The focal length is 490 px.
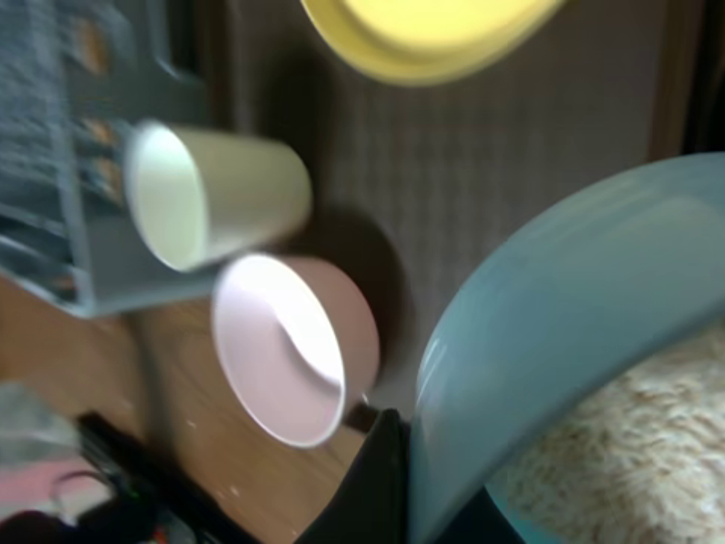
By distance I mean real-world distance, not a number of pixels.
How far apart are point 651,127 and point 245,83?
0.262 m

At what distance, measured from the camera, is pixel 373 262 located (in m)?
0.298

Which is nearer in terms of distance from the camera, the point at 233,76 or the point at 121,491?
the point at 233,76

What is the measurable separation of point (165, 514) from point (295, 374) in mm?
301

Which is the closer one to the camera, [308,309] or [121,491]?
[308,309]

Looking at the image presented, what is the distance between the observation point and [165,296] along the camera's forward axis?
0.391 meters

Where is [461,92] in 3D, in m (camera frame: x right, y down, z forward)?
(0.049, -0.088, 0.237)

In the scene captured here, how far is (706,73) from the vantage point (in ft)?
0.552

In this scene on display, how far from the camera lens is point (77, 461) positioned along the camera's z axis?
703 millimetres

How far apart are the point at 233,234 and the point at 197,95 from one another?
0.482 feet

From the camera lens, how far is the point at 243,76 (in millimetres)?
343

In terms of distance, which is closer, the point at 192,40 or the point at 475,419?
the point at 475,419

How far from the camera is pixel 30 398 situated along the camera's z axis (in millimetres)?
888

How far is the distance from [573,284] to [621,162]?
0.494 ft

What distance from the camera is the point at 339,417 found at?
0.276 meters

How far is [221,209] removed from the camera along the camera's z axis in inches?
10.61

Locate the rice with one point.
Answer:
(683, 438)

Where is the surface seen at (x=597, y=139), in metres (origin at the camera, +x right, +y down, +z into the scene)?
(0.100, -0.056, 0.199)
